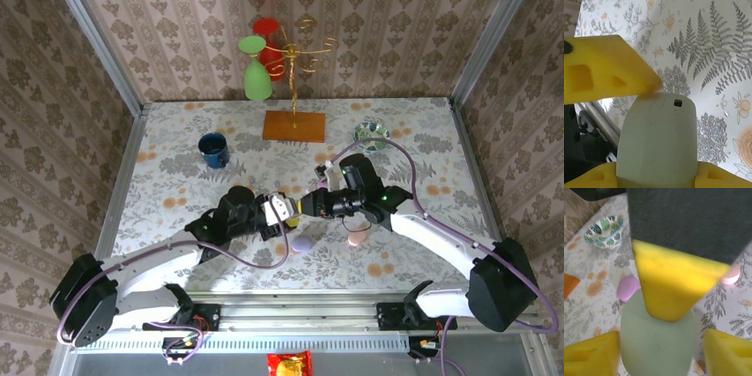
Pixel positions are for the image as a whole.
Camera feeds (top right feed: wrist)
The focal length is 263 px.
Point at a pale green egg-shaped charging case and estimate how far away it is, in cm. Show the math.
Location: (656, 160)
Edges: (617, 158), (697, 158)
Apparent size = 697 − 617 = 80 px
Physical size ≈ 2.6 cm
Depth = focal length × physical size ÷ apparent size = 263 × 2.6 ÷ 80 = 8.5 cm
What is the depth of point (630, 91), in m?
0.102
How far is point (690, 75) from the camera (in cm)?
31.9
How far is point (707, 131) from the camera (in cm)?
29.4
